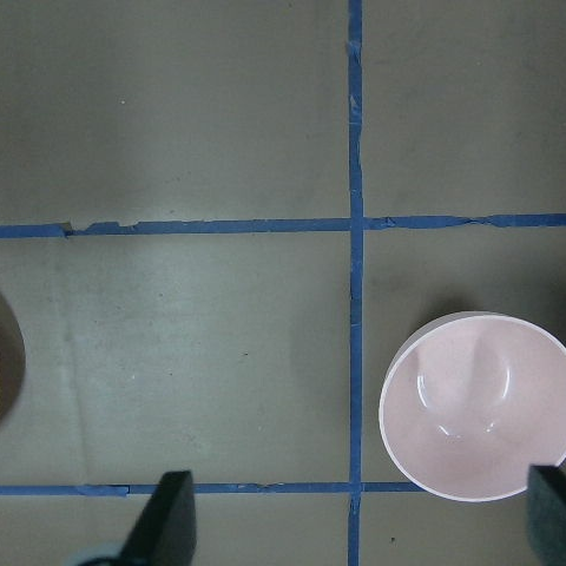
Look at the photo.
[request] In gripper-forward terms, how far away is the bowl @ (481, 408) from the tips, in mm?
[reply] Roughly 299 mm ahead of the tips.
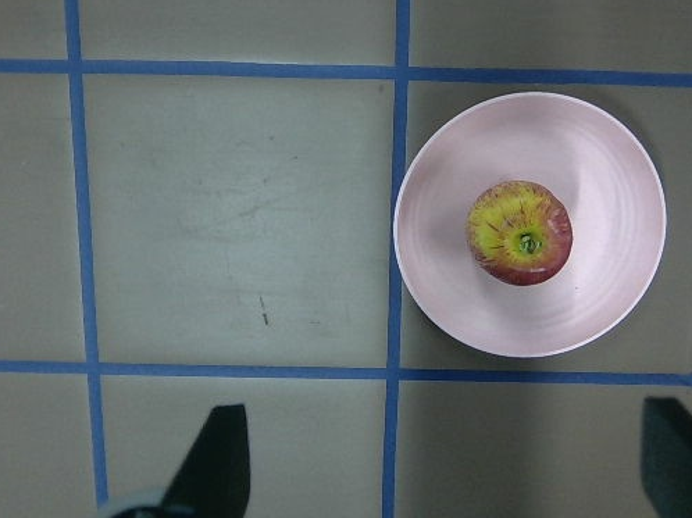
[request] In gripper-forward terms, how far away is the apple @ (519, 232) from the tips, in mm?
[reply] Roughly 265 mm ahead of the tips.
